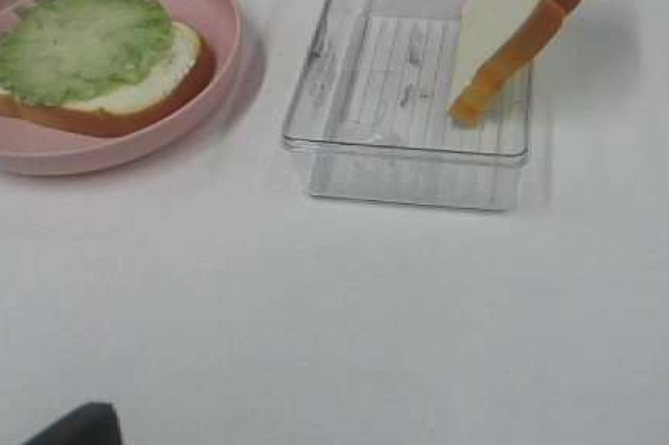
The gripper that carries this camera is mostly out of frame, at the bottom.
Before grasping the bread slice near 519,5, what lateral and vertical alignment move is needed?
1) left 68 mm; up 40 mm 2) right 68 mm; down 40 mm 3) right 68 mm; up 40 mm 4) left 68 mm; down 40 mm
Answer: 3
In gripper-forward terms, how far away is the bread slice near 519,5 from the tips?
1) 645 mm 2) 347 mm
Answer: 2
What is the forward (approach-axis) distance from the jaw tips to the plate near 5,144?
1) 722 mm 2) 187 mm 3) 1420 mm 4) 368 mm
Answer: 4
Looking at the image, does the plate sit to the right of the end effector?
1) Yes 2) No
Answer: 2
